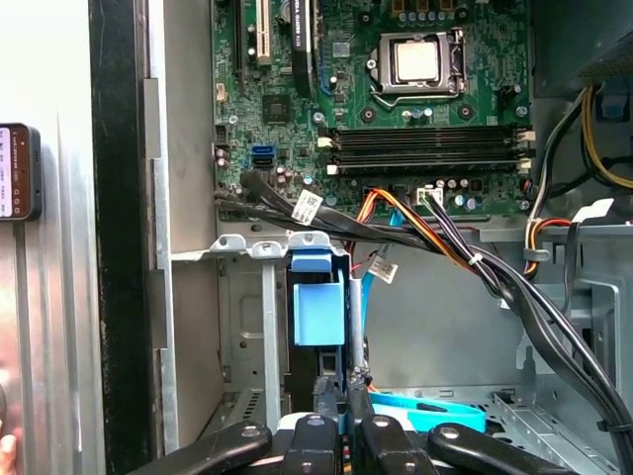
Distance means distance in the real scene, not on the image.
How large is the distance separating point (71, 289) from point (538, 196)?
381 millimetres

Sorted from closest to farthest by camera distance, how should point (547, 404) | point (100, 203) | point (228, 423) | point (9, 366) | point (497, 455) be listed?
point (497, 455) → point (100, 203) → point (228, 423) → point (547, 404) → point (9, 366)

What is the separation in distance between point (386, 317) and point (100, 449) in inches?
10.55

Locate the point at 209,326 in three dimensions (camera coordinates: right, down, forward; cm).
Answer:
(-7.9, 6.2, 28.6)

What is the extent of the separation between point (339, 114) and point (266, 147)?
62 millimetres

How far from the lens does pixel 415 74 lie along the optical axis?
29.6cm

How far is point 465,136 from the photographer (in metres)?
0.29

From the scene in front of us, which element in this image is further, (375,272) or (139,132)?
(375,272)

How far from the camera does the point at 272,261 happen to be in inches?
6.59

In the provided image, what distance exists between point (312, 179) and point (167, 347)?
17.7cm

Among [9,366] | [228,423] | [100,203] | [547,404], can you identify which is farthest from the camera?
[9,366]

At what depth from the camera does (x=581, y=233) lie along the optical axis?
235mm

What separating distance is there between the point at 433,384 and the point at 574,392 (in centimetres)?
10.0

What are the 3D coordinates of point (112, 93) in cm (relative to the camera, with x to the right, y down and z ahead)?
(-7.8, -5.6, 14.8)

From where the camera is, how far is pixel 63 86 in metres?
0.32

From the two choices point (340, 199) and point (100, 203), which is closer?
point (100, 203)

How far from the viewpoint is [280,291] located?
16.9cm

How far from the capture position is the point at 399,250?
1.052 feet

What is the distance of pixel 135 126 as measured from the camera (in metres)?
0.15

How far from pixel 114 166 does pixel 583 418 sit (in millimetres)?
308

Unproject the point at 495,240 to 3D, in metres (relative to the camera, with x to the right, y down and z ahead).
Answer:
(0.141, -0.001, 0.308)

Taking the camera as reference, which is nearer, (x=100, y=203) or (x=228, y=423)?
(x=100, y=203)

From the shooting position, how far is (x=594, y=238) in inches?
8.98
